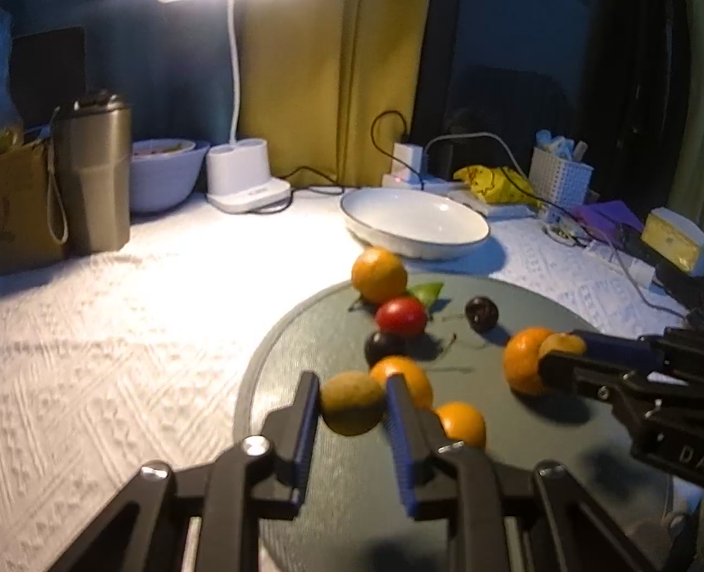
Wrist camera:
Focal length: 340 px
Estimate the true distance between pixel (285, 141) and pixel (500, 322). Answer in inches. Leave out the unit. 15.6
Depth of pixel (363, 44) from the viewer? Answer in inches. Leave out the unit. 15.8
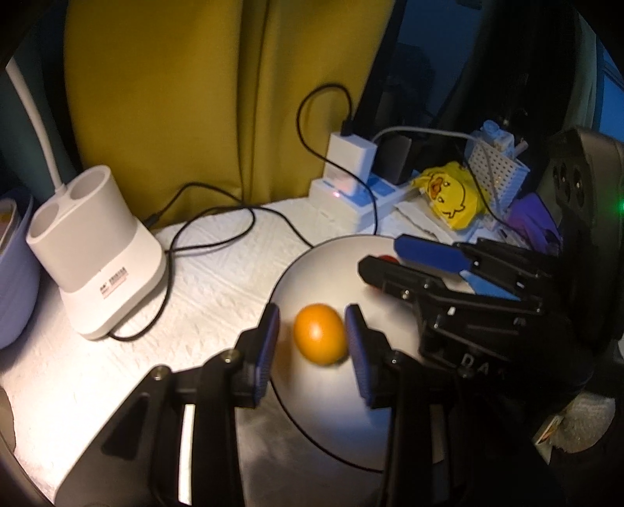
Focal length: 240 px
Estimate the true distance between pixel (514, 264) and pixel (193, 303). Answer in inches. Leave out the unit. 8.9
Depth of pixel (211, 67) from the viewer? Answer in inches. Leave out the unit. 4.6
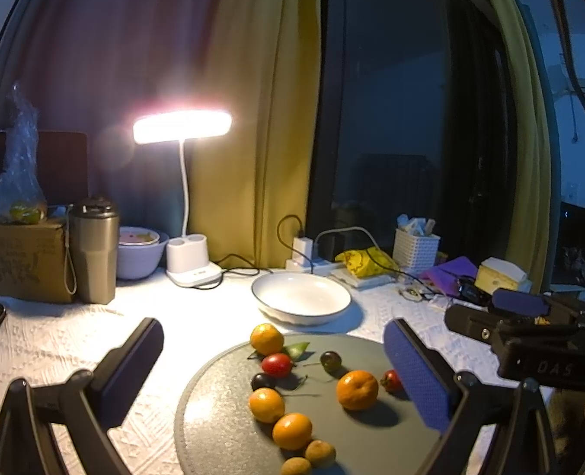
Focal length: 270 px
Estimate the true distance between pixel (82, 107) and pixel (169, 203). Answer in inches. Leave out the unit. 12.3
Depth of pixel (82, 107) from the viewer? Answer in inches. Leave out the unit. 15.2
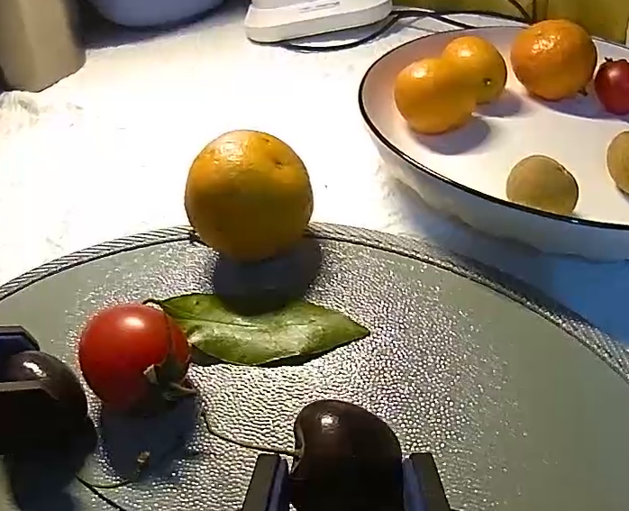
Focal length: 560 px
Estimate the true distance between pixel (557, 106) and pixel (415, 290). Answer in inches. Leave out the unit. 5.8
Depth of pixel (421, 223) from the viewer? Answer in inches. Leave out the unit. 8.1
